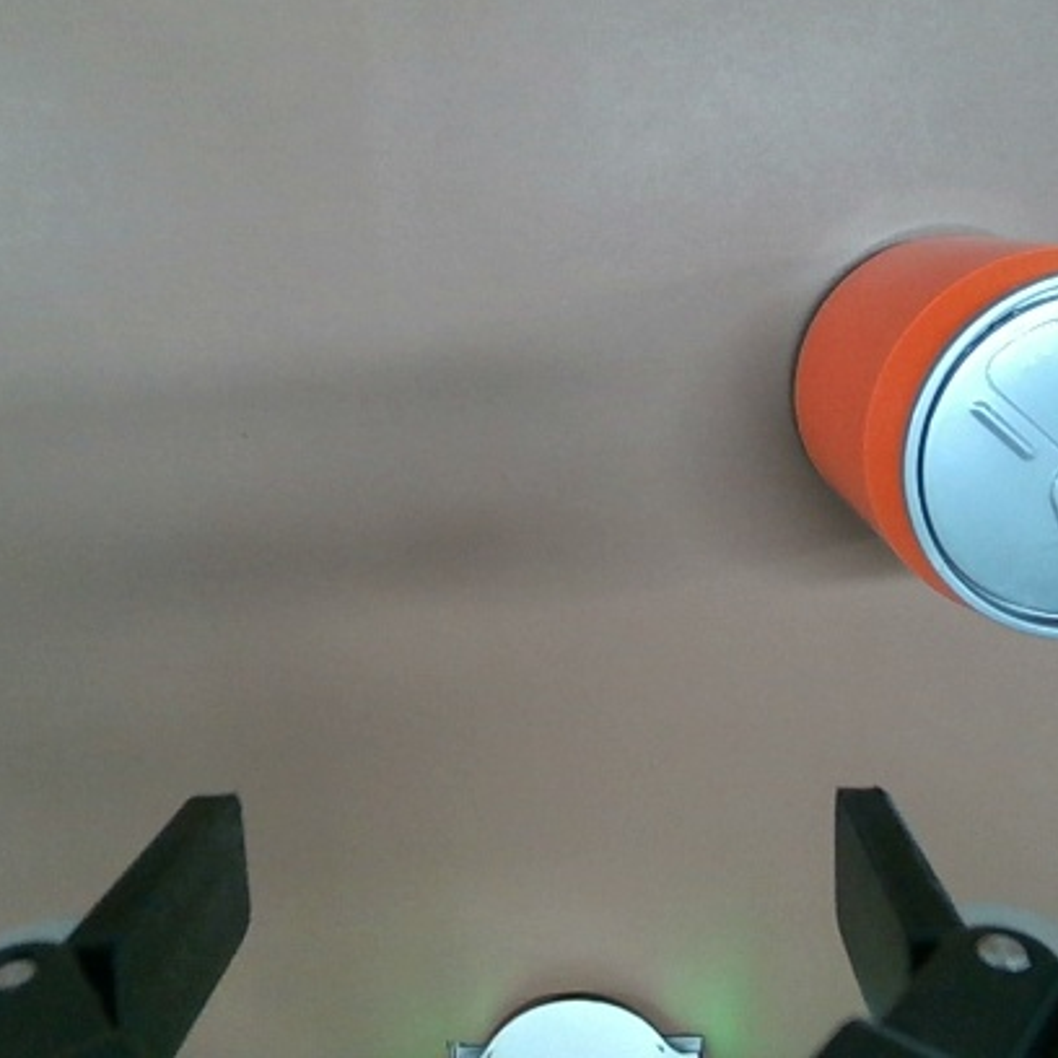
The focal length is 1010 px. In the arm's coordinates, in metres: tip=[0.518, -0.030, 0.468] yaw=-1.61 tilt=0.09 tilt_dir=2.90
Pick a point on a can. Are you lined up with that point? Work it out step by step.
Can: pixel (1048, 421)
Spot straight below the gripper: (597, 378)
Error right in the picture ≈ 0.196 m
Error up in the picture ≈ 0.010 m (measured parallel to the ground, though from here the point appears below the landing spot)
Picture right, in the arm's axes = (cos(yaw), sin(yaw)) = (cos(-1.61), sin(-1.61)) = (-0.039, -0.999)
Picture up, in the arm's axes = (-sin(yaw), cos(yaw)) = (0.999, -0.039)
Move = error right × picture right + error up × picture up = 0.196 × (-0.039, -0.999) + 0.010 × (0.999, -0.039) = (0.002, -0.196) m
Target = tip + move = (0.518, -0.030) + (0.002, -0.196) = (0.520, -0.226) m
Distance to move = √(0.002² + (-0.196)²) = 0.196 m
Lined up (within 0.02 m)? 0.196 ≥ 0.02, so no
